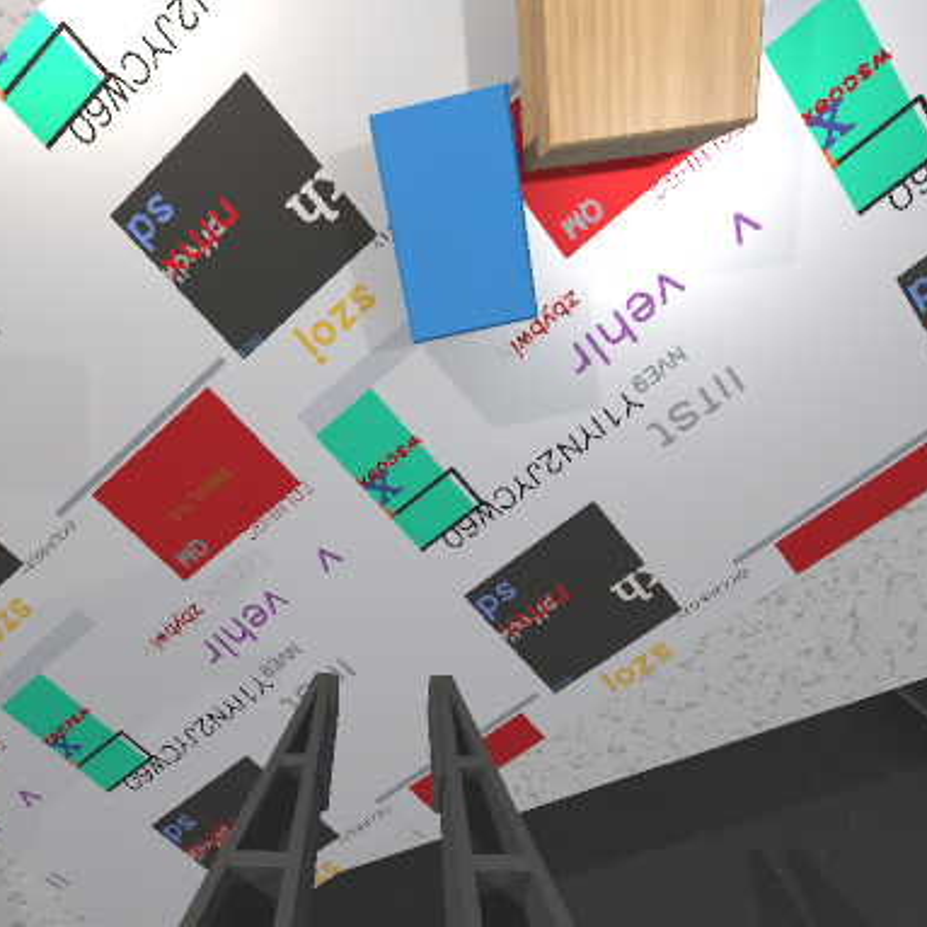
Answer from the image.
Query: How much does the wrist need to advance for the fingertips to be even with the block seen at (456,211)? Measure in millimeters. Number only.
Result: 103
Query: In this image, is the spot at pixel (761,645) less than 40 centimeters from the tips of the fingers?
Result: Yes.
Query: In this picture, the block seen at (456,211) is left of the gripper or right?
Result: right
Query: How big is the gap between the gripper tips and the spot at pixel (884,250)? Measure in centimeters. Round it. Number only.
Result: 22
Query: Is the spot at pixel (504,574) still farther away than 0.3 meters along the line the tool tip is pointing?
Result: No.
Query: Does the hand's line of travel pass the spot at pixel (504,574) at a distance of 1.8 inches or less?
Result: No.
